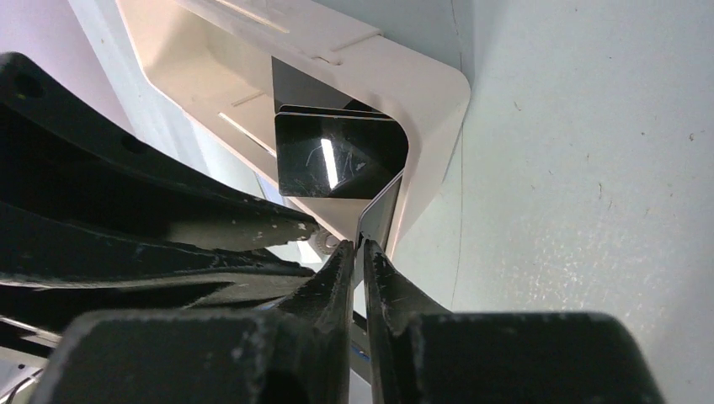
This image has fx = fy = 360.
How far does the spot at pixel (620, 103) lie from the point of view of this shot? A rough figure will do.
I'd say 14cm.

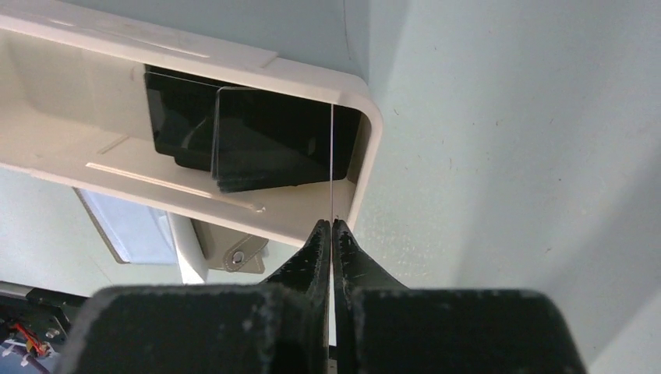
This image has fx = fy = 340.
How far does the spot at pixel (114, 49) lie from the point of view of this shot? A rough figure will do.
I'd say 15cm.

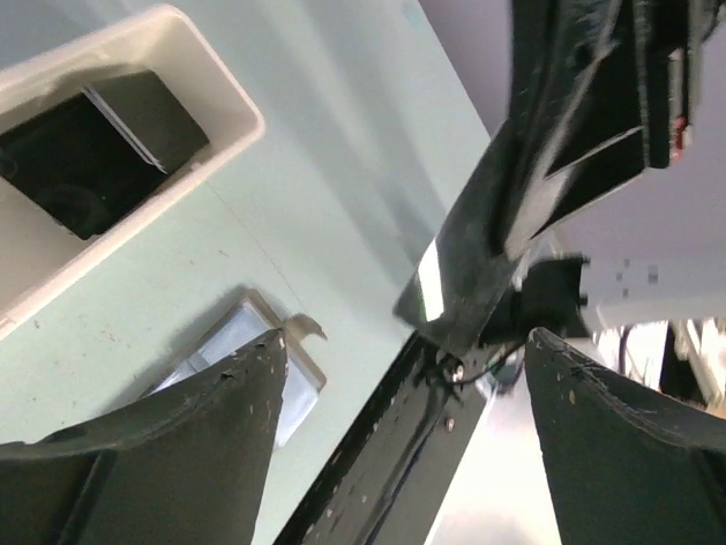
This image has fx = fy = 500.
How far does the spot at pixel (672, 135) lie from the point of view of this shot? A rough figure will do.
I'd say 19cm.

